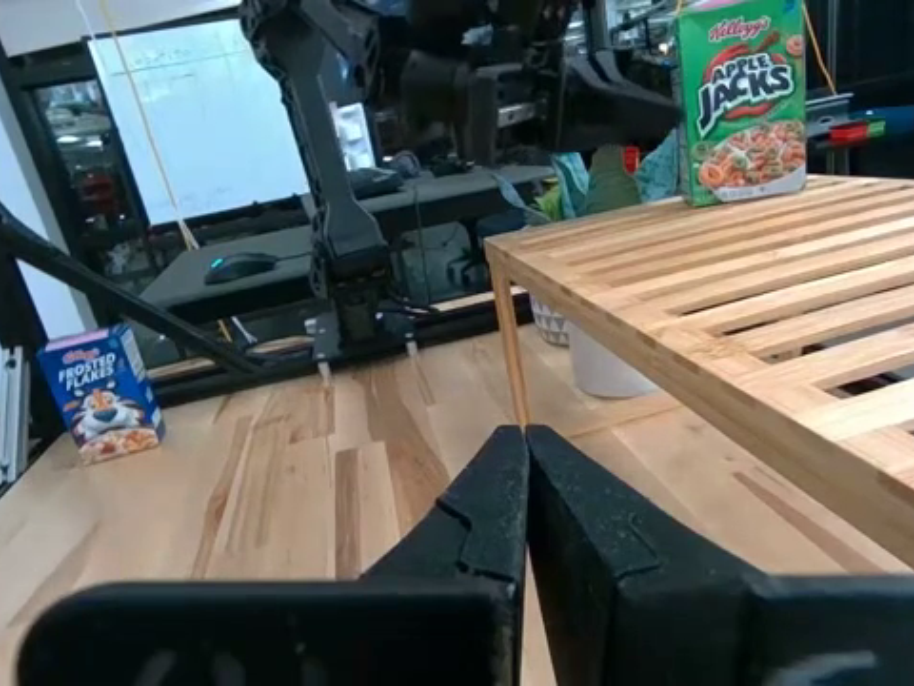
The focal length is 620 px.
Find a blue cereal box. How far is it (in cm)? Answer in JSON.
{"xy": [92, 364], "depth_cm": 58.5}
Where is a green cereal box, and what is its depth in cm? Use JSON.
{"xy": [739, 79], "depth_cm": 39.0}
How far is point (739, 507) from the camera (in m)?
0.384
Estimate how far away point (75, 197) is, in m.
3.398
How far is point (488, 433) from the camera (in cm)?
53.2
